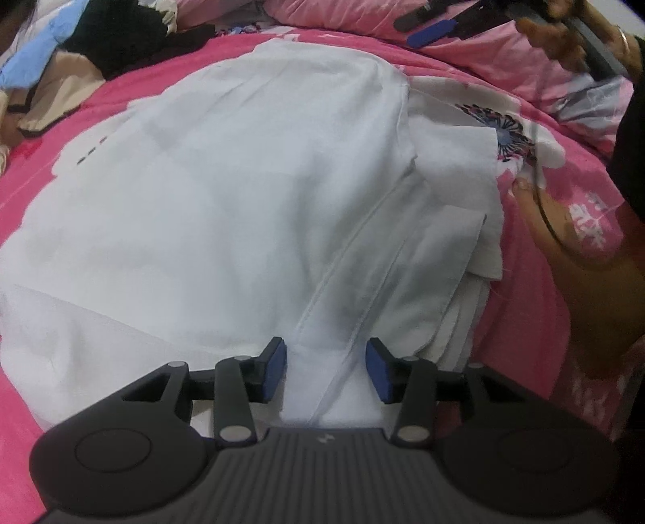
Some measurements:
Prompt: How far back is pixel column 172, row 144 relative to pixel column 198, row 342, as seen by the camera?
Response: 2.6 inches

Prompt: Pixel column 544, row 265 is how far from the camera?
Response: 7.9 inches

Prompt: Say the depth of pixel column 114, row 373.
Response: 4.8 inches

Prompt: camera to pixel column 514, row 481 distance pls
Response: 1.5 inches

